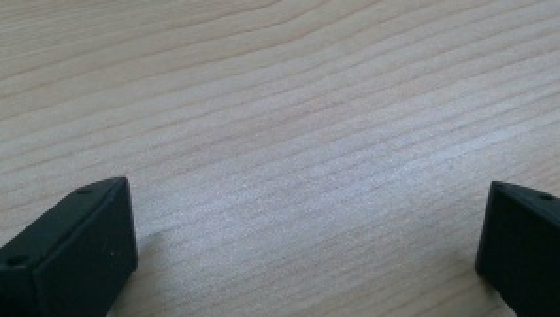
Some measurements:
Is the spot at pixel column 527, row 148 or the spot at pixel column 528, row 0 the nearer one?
the spot at pixel column 527, row 148
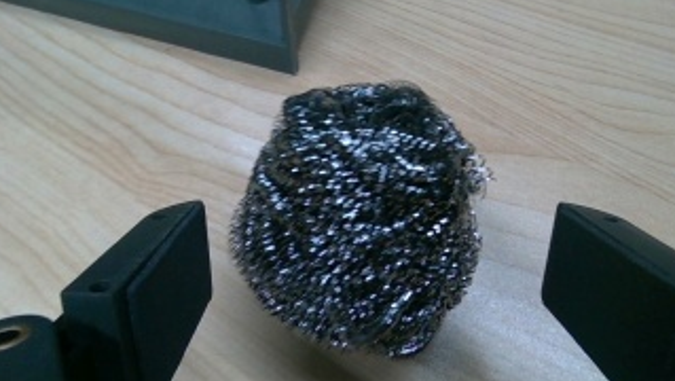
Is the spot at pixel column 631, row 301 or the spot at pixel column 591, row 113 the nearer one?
the spot at pixel column 631, row 301
